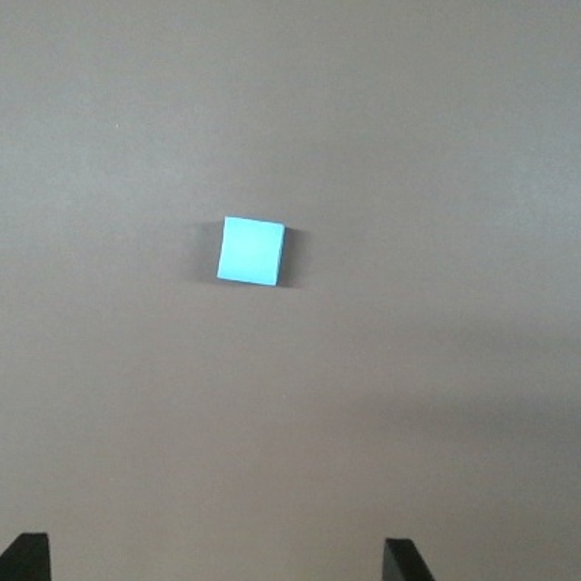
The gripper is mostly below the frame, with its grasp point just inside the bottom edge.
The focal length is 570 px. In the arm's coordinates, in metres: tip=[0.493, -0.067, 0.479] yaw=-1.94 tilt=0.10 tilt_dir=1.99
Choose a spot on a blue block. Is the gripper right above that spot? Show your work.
Blue block: pixel (251, 248)
Where the gripper would land: (274, 343)
Gap right in the picture ~ -0.019 m
Gap up in the picture ~ 0.103 m
Picture right, in the arm's axes = (cos(yaw), sin(yaw)) = (cos(-1.94), sin(-1.94)) = (-0.361, -0.933)
Picture up, in the arm's axes = (-sin(yaw), cos(yaw)) = (0.933, -0.361)
Move = gap right * picture right + gap up * picture up = -0.019 * (-0.361, -0.933) + 0.103 * (0.933, -0.361) = (0.103, -0.019) m
New position = tip + move = (0.493, -0.067) + (0.103, -0.019) = (0.596, -0.086) m
Length of the move = sqrt(0.103**2 + (-0.019)**2) = 0.105 m
Lined up (within 0.02 m)? 0.105 >= 0.02, so no
